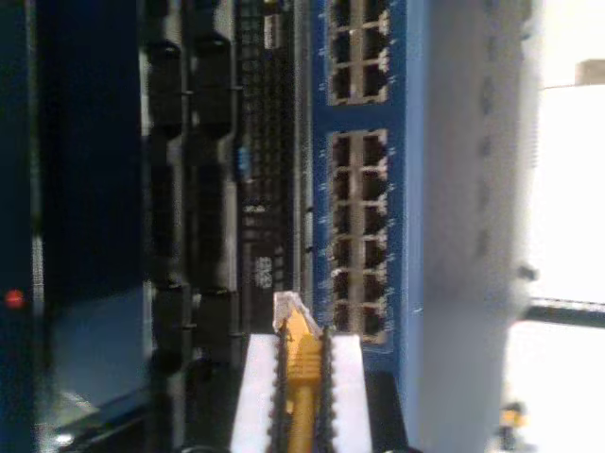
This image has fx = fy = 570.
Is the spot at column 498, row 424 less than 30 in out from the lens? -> Yes.
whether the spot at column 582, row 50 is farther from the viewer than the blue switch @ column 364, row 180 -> Yes.
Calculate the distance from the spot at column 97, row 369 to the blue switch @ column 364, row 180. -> The Euclidean distance from the spot at column 97, row 369 to the blue switch @ column 364, row 180 measures 9.6 in.
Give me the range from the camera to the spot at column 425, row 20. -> Along the camera's viewing axis, the spot at column 425, row 20 is 9.2 in out.
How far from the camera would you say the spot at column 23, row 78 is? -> The spot at column 23, row 78 sits 13.1 in from the camera.
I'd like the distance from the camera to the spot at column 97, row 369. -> From the lens, the spot at column 97, row 369 is about 15.0 in away.
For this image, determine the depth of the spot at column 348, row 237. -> The spot at column 348, row 237 appears at a camera distance of 9.5 in.
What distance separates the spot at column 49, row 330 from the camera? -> The spot at column 49, row 330 has a depth from the camera of 13.8 in.
